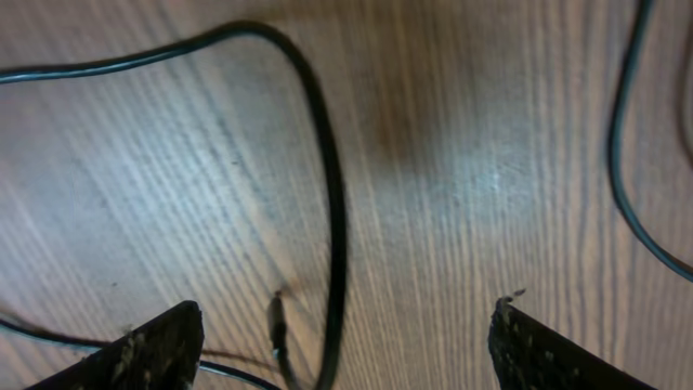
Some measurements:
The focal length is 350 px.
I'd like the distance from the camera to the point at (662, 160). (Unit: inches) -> About 5.8 in.
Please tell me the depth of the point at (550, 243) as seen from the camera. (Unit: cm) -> About 16.7 cm.
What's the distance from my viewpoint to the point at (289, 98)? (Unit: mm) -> About 148 mm.
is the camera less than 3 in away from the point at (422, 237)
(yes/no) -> No.
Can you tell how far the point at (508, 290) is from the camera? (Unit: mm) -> About 179 mm.
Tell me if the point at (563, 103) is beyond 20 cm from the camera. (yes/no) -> No.
